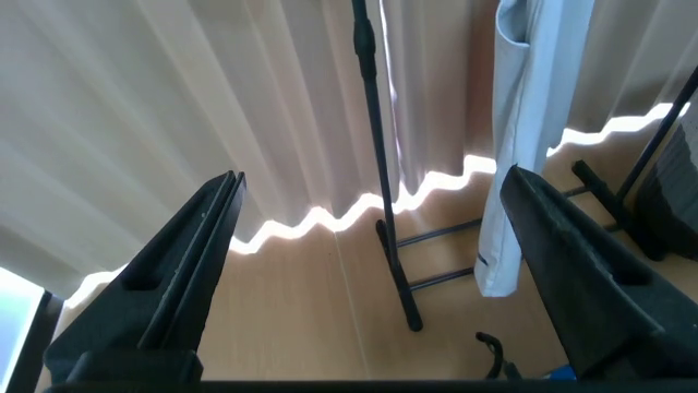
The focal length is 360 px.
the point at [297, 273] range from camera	122.1 cm
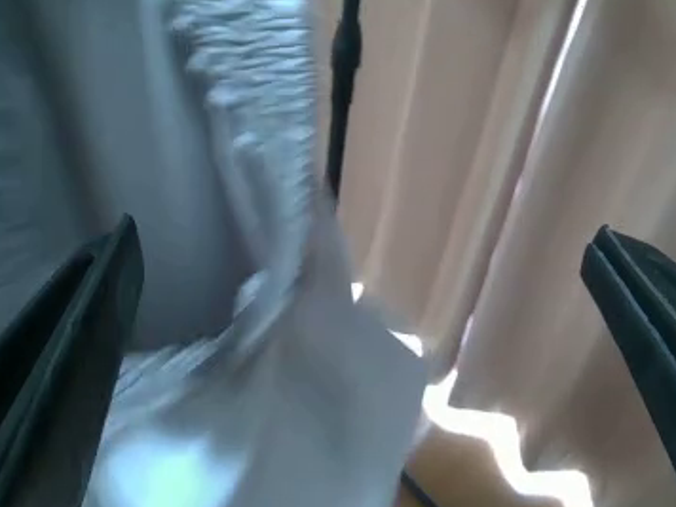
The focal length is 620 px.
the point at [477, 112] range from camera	84.5 cm
